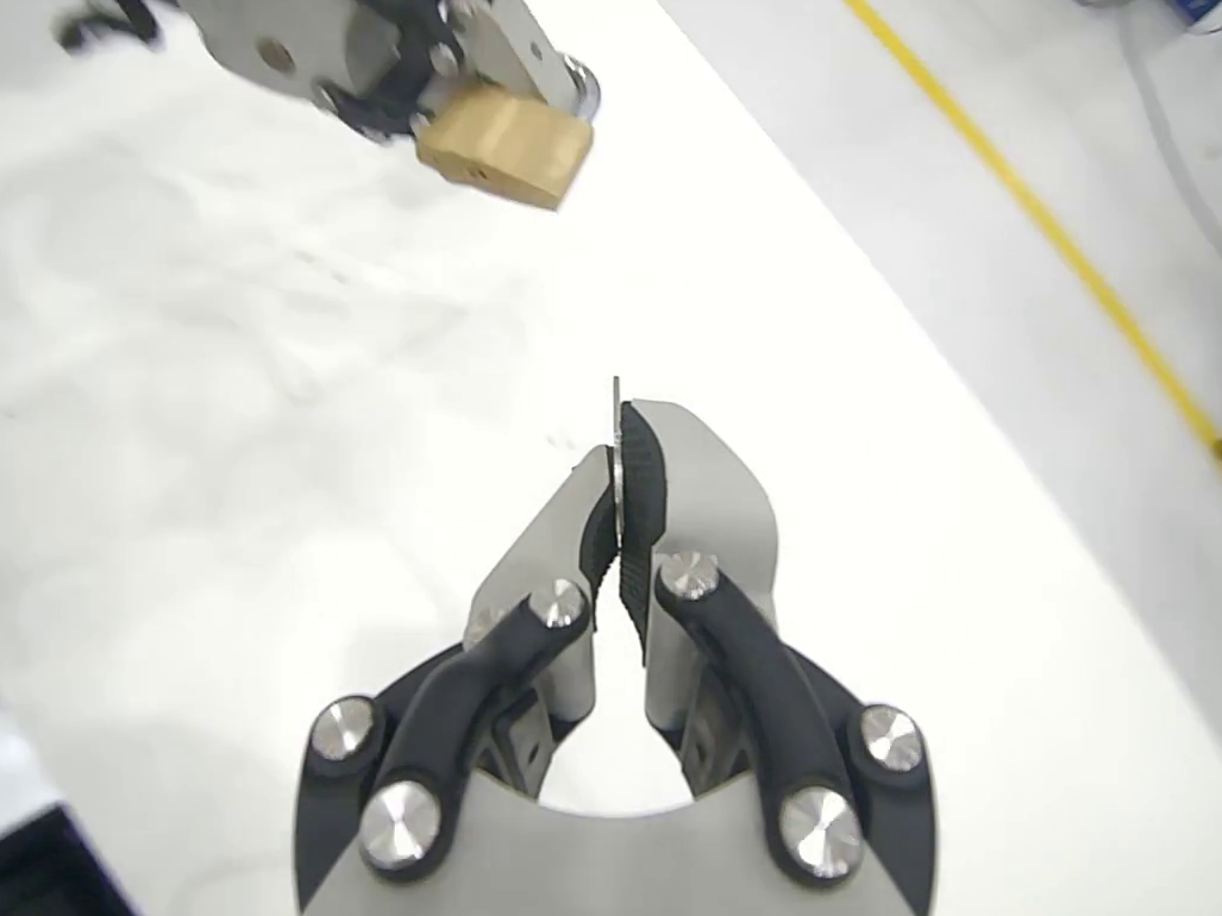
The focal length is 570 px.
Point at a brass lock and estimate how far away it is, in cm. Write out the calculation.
Location: (506, 145)
Edges: (487, 192), (518, 95)
Apparent size = √((518 − 487)² + (192 − 95)²) = 102 px
Actual size ≈ 2.9 cm
Depth = focal length × actual size / apparent size = 570 × 2.9 / 102 = 16.2 cm
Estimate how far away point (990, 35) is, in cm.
186.1
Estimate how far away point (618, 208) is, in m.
0.398
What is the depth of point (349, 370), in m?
0.326
